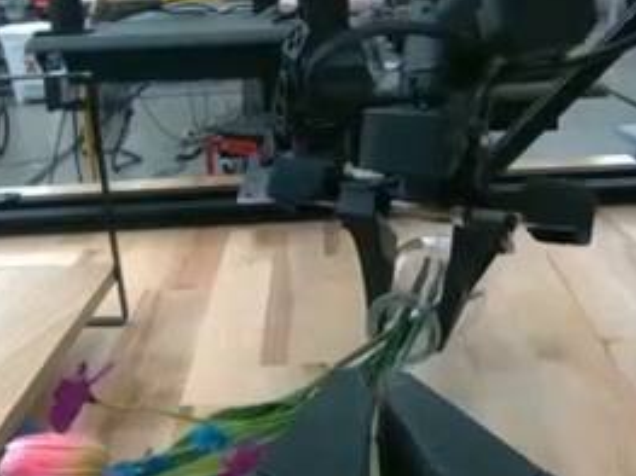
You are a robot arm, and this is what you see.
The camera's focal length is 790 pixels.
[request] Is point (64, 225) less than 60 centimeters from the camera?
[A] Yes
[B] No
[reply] [B]
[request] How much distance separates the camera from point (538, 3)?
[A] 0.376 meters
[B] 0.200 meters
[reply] [A]
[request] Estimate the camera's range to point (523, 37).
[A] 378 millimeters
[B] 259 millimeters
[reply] [A]
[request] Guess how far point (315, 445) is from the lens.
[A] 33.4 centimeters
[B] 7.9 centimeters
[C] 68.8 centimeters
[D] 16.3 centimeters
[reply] [B]
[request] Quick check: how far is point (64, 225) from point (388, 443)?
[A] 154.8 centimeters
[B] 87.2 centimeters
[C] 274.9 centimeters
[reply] [B]
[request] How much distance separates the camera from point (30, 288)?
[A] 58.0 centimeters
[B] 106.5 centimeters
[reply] [A]
